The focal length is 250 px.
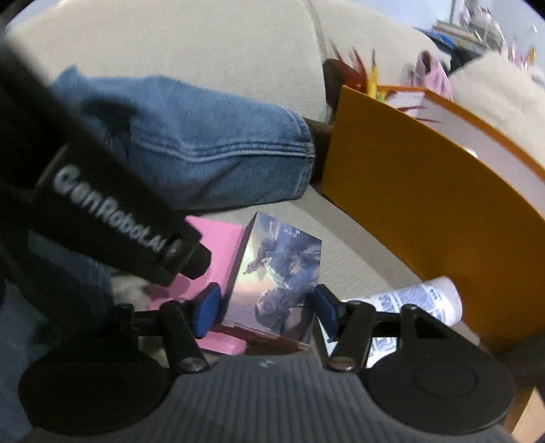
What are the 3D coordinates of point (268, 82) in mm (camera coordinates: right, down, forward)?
(2, -207, 315)

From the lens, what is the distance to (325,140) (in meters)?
0.232

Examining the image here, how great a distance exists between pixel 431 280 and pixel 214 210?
19.9cm

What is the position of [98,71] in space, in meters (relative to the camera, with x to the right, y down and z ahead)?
(-0.191, -0.181, 0.199)

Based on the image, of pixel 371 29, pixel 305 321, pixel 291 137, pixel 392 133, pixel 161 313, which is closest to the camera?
pixel 161 313

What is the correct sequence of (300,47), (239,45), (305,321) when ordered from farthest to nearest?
(300,47), (239,45), (305,321)

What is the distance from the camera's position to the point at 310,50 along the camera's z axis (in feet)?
1.073

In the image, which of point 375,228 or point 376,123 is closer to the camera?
point 376,123

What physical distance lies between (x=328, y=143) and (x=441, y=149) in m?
0.117

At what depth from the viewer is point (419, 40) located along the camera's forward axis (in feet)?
1.507

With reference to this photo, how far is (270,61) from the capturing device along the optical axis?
0.998 ft

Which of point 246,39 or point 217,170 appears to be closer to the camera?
point 217,170

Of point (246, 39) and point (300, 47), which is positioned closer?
point (246, 39)

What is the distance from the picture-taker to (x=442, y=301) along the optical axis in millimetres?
151

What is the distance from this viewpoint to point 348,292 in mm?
181

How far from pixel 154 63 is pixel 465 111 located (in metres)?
0.399

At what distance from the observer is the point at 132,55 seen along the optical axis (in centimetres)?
21.4

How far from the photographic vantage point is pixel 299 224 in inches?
8.98

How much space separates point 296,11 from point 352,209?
0.340 meters

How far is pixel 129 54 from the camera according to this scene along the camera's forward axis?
8.33 inches

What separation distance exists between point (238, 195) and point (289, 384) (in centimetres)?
18.5

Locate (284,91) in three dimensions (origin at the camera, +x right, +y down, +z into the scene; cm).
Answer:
(2.5, -20.2, 33.2)

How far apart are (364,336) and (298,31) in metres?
0.418
